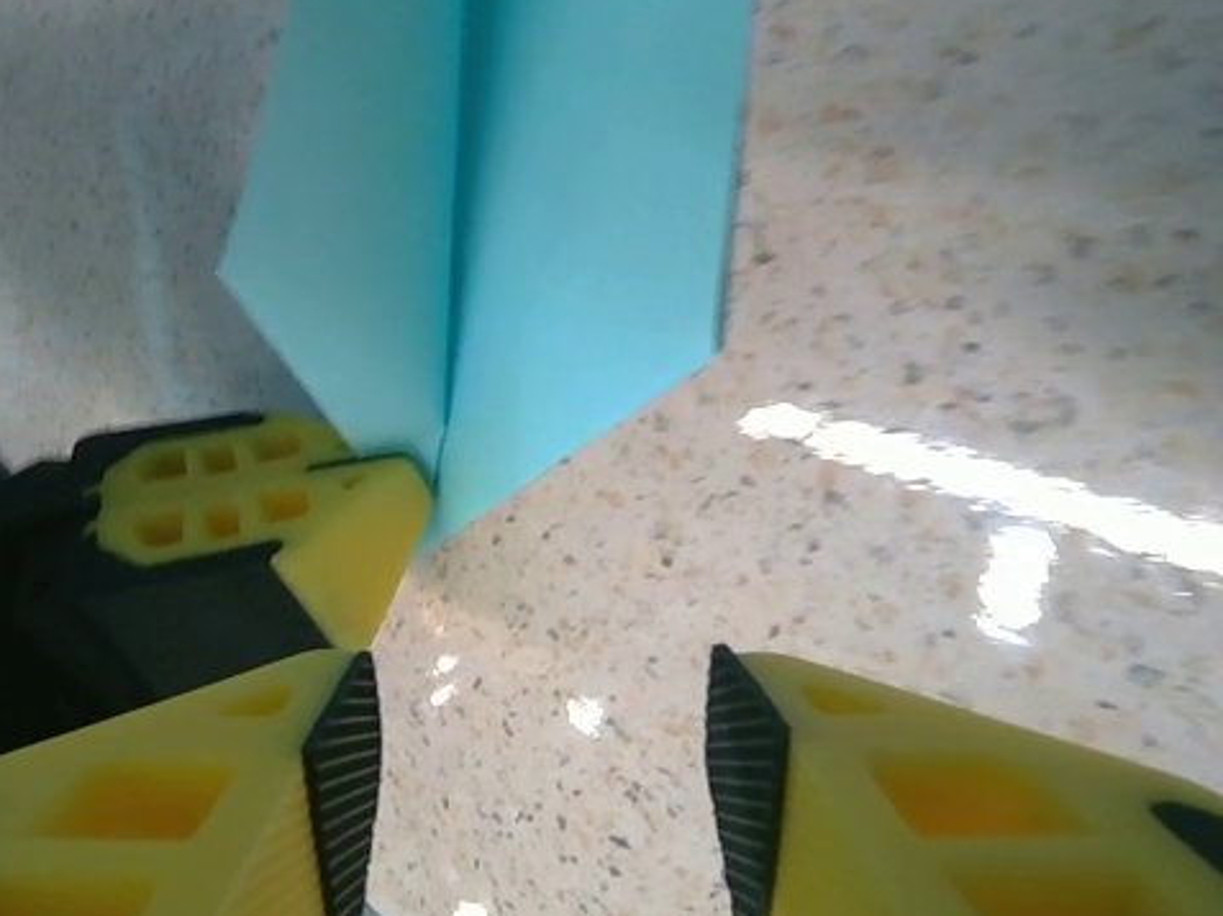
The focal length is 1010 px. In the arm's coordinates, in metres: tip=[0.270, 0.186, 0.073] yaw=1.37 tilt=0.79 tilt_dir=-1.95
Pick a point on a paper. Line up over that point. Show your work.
Paper: at (478, 252)
Spot straight below the gripper: (887, 462)
Gap right in the image ≈ -0.083 m
Gap up in the image ≈ 0.015 m
Image right, in the arm's axes = (cos(yaw), sin(yaw)) = (cos(1.37), sin(1.37)) = (0.199, 0.980)
Image up, in the arm's axes = (-sin(yaw), cos(yaw)) = (-0.980, 0.199)
Move = gap right × image right + gap up × image up = -0.083 × (0.199, 0.980) + 0.015 × (-0.980, 0.199) = (-0.031, -0.078) m
New position = tip + move = (0.270, 0.186) + (-0.031, -0.078) = (0.239, 0.108) m
Length of the move = √((-0.031)² + (-0.078)²) = 0.084 m
Lined up already (within 0.02 m)? 0.084 ≥ 0.02, so no
